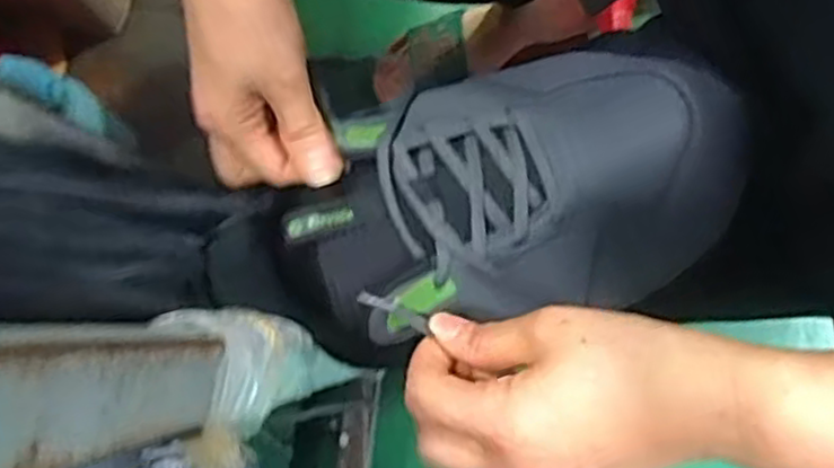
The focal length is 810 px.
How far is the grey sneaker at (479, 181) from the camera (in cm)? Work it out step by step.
Edge pixels: (208, 288), (750, 135)
Actual span across the line of sight ≈ 28.4 cm
Span in the image = √((750 − 208)² + (288 − 135)²) = 563 px
Depth = focal length × actual span / span in the image = 810 × 28.4 / 563 = 40.9 cm
